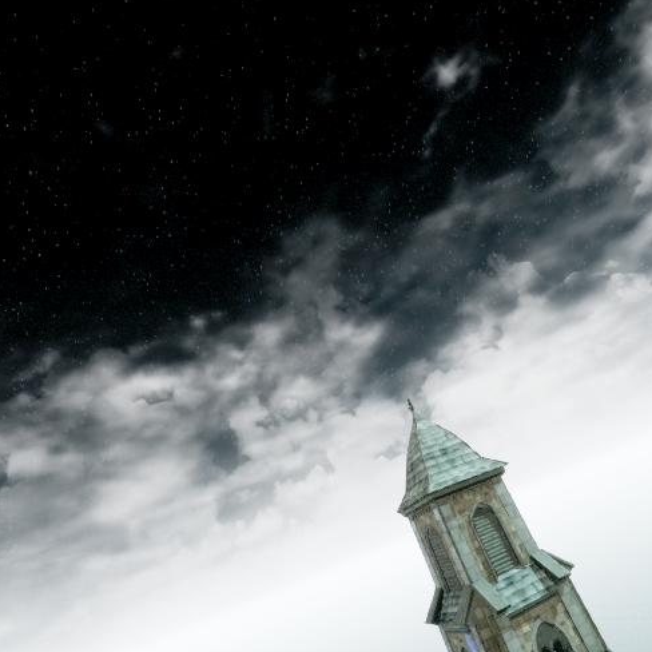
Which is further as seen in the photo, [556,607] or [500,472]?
[500,472]

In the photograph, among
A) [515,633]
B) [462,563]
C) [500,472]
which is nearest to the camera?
[515,633]

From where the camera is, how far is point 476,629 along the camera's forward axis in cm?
2168

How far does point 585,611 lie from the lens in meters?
22.9

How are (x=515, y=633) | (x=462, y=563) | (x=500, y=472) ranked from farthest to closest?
1. (x=500, y=472)
2. (x=462, y=563)
3. (x=515, y=633)

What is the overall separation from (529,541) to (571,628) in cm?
420

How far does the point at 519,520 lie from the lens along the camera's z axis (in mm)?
25139

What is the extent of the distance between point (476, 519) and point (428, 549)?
172 inches

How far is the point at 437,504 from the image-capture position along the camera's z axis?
2490 cm

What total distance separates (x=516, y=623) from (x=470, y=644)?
9.67 ft

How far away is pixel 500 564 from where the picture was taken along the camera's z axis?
23626mm

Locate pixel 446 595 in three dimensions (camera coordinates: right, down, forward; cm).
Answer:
(743, 1719, 2554)

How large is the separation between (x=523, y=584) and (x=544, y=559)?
6.76 ft

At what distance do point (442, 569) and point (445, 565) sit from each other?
60cm

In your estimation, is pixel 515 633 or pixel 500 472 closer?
pixel 515 633

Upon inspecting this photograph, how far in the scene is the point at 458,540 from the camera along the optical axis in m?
24.0

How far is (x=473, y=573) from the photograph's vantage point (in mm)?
23103

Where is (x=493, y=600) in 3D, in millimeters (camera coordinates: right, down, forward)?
(8683, 14836, 21553)

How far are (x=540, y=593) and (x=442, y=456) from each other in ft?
27.8

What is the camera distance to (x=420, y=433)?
2878cm

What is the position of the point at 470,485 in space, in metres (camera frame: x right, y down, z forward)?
(8.94, 10.64, 25.69)

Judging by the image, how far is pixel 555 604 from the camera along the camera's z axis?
22199 mm
